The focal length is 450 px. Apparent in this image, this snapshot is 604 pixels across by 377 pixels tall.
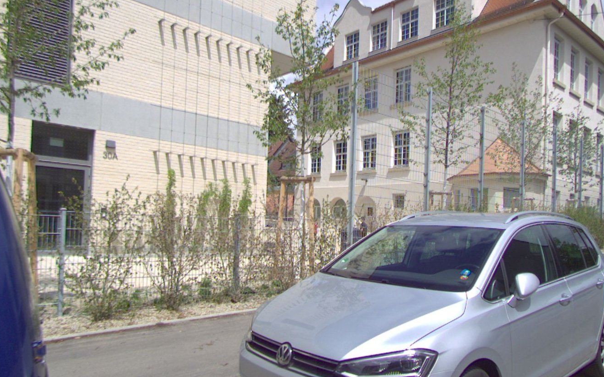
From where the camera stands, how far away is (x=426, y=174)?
94.0 feet

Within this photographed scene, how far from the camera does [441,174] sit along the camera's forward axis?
2773cm

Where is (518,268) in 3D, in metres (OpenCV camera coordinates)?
(2.09, 0.70, 4.09)

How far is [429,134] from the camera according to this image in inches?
1130

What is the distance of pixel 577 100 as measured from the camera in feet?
85.1

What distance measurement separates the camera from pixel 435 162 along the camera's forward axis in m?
28.3

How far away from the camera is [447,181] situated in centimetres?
2676

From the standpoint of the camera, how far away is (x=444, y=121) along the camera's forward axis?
27.2 metres

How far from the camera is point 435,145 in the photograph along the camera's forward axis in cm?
2829

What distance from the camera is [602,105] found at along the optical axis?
28.5 meters
